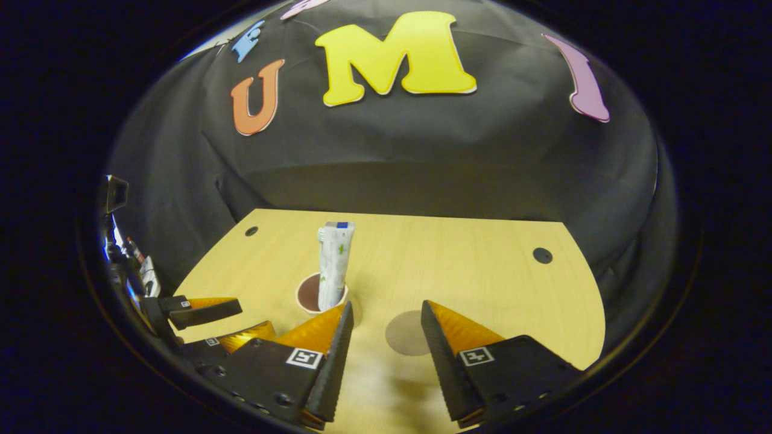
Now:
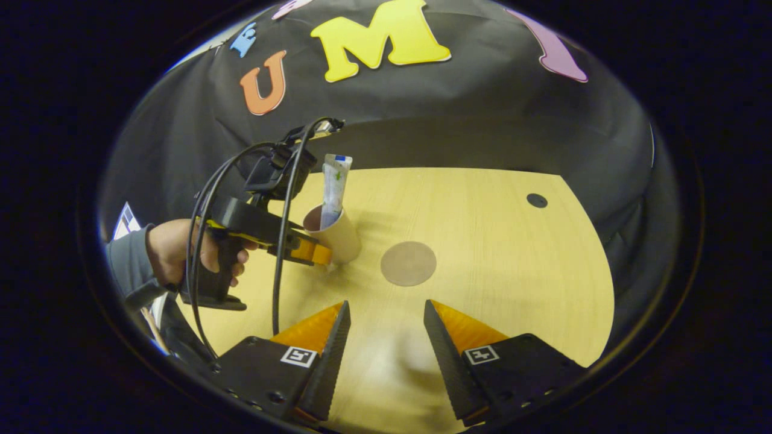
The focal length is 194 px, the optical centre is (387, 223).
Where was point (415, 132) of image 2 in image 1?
[421, 177]
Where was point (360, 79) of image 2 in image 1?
[365, 107]
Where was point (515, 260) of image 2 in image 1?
[523, 325]
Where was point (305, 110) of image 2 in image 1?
[296, 137]
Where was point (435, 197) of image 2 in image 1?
[441, 255]
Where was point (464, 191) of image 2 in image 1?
[471, 248]
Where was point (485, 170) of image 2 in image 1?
[491, 220]
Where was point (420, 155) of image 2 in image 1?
[423, 202]
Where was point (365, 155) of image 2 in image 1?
[362, 199]
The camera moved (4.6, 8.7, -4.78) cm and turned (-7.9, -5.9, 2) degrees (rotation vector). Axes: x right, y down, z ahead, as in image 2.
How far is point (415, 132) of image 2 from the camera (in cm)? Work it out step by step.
Same point in image 1: (421, 177)
Lens distortion: too large to triangulate
Depth by eye ≈ 45.5 cm
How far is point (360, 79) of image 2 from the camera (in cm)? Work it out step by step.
Same point in image 1: (365, 107)
Lens distortion: too large to triangulate
Depth by eye ≈ 37.5 cm
